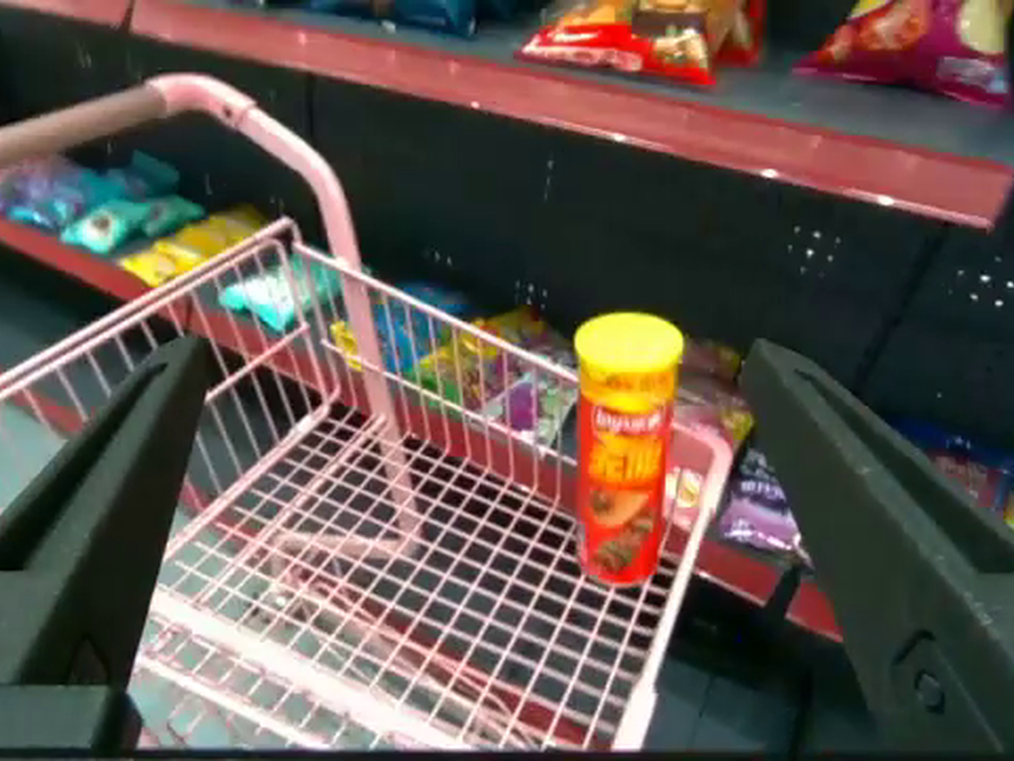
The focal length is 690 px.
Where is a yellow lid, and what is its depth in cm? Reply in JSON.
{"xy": [628, 341], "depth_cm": 44.7}
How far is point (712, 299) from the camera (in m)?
0.871
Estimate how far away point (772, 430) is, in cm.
11.9
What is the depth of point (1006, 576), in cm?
7.7
